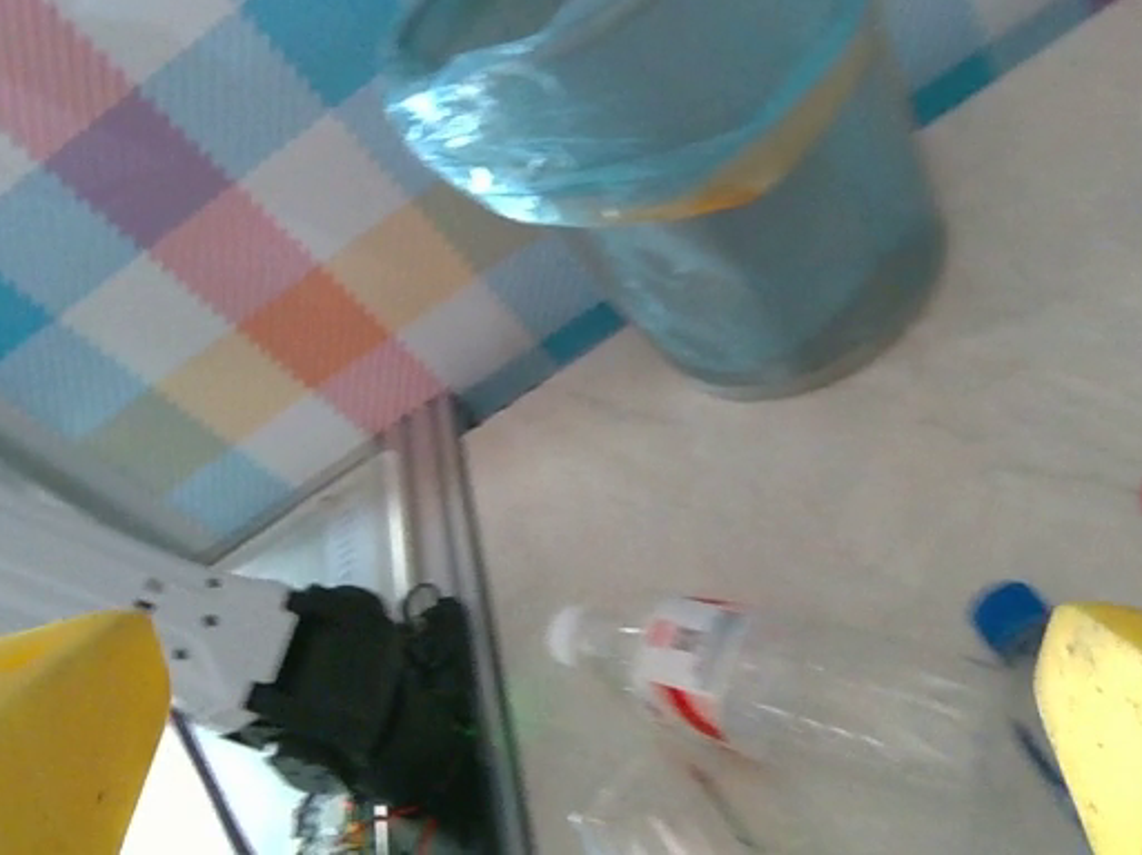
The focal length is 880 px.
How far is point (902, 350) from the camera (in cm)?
52.6
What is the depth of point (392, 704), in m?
0.450
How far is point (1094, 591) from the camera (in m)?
0.385
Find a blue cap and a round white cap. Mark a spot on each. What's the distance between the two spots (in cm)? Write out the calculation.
Blue cap: pixel (1009, 615), depth ≈ 36.2 cm
Round white cap: pixel (564, 631), depth ≈ 46.8 cm
Offset in the image plane ≈ 19.3 cm
Depth offset = 46.8 - 36.2 = 10.6 cm
Total distance = √(offset in the image plane² + depth offset²) = √(19.3² + 10.6²) = 22.0 cm
